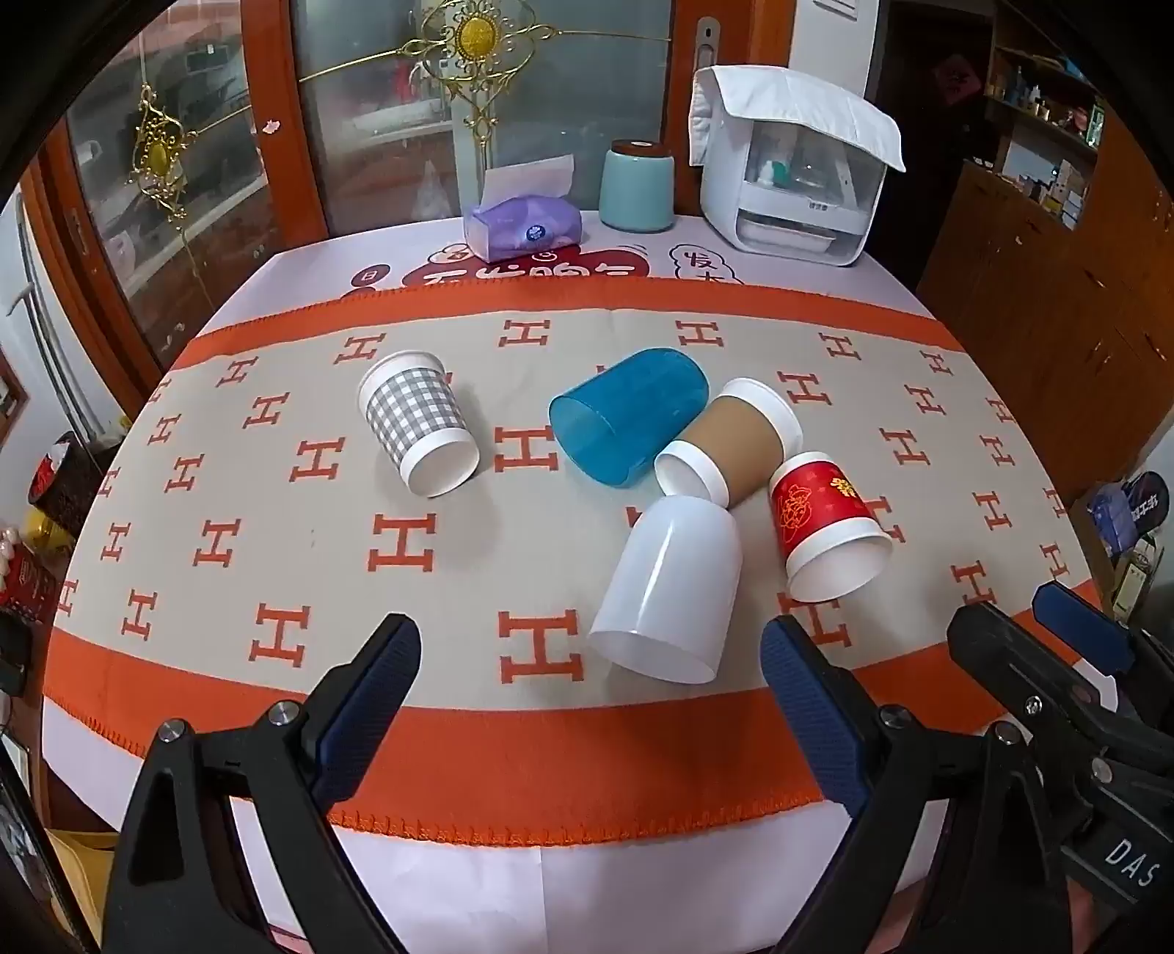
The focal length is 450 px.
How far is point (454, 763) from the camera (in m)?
0.202
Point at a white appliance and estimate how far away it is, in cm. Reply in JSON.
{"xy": [797, 157], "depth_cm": 44.0}
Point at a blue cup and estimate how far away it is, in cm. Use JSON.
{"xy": [613, 422], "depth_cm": 26.8}
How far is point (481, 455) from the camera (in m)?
0.322
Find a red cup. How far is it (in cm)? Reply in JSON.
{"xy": [833, 544], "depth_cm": 21.3}
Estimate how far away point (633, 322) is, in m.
0.427
